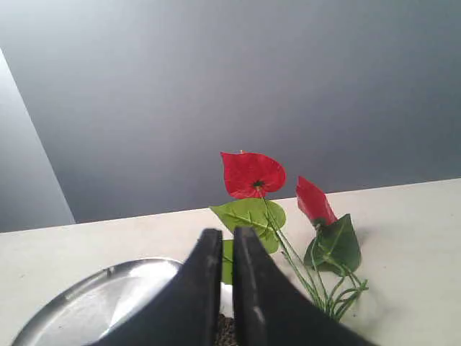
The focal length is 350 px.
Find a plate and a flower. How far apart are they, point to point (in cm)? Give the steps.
Plate: pixel (94, 302), depth: about 54.2 cm
Flower: pixel (253, 173), depth: about 54.0 cm
Difference in the image plane: about 31.0 cm
Depth difference = 54.2 - 54.0 = 0.2 cm
Distance = sqrt(difference in the image plane^2 + depth difference^2) = sqrt(31.0^2 + 0.2^2) = 31.0 cm
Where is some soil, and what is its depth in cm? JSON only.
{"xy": [228, 331], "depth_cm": 33.0}
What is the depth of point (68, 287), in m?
0.61
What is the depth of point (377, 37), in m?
0.85
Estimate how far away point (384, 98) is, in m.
0.90
